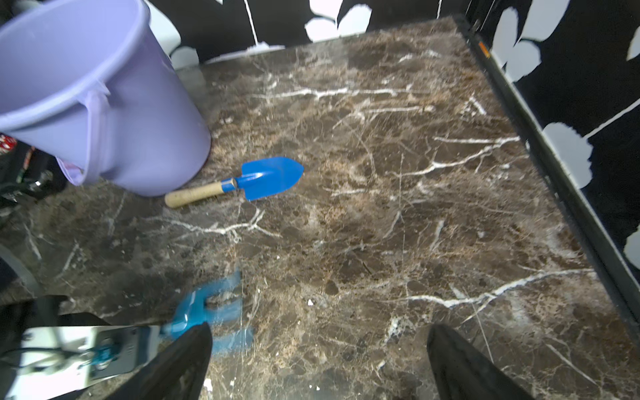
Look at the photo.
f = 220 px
[request] From the camera's view, which way, left or right, would the gripper need to slide to meet the wooden handle? Answer in JSON.
[reply] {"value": "left"}
[request] Which of the gripper's sides, right or left, faces away from the blue trowel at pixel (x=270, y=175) from the wrist camera's view? Answer in JSON.
[reply] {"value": "right"}
[request] If someone crossed the wooden handle over to the gripper's opposite side, would it move left or right as seen by the camera? Answer in JSON.
[reply] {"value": "right"}
